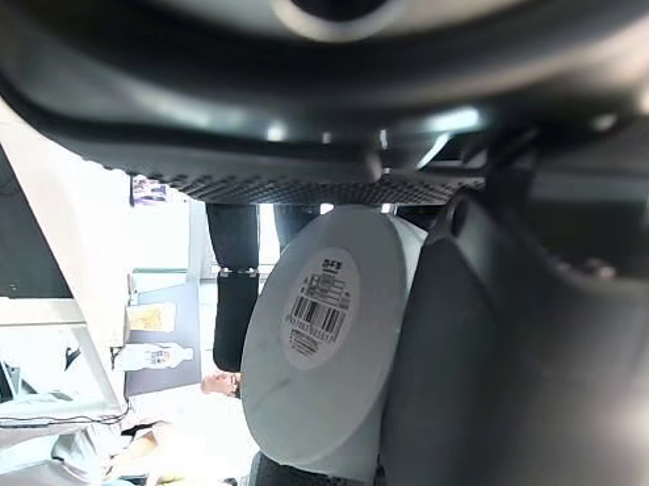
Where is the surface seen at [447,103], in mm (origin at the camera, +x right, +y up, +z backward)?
(15, 17, -51)

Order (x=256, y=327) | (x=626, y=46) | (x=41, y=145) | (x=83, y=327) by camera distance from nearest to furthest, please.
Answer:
(x=626, y=46)
(x=256, y=327)
(x=41, y=145)
(x=83, y=327)

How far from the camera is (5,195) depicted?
1.313ft

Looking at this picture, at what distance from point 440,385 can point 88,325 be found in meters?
0.744

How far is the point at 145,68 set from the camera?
0.048 meters

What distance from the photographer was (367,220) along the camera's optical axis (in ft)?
0.262

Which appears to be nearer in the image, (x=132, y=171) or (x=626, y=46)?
(x=626, y=46)

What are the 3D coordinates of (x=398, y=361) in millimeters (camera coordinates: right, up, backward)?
(12, -19, -62)

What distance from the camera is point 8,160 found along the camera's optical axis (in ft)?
1.195

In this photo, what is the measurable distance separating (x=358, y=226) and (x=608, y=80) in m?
0.044

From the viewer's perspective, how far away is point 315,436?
0.069 metres

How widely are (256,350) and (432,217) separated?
2.17 inches

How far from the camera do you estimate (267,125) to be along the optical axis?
0.053m

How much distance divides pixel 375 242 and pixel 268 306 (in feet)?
0.115

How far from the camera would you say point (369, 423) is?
0.206 feet

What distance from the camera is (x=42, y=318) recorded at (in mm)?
626

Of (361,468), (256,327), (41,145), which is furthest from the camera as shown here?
(41,145)

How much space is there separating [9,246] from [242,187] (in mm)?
544

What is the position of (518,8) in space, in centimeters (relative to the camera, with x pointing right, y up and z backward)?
(2.0, 2.4, -4.4)

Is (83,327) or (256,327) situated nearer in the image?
(256,327)

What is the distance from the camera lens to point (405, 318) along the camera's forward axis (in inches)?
2.49

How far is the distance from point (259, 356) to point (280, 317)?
0.039 ft

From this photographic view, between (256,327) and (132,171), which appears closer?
(132,171)
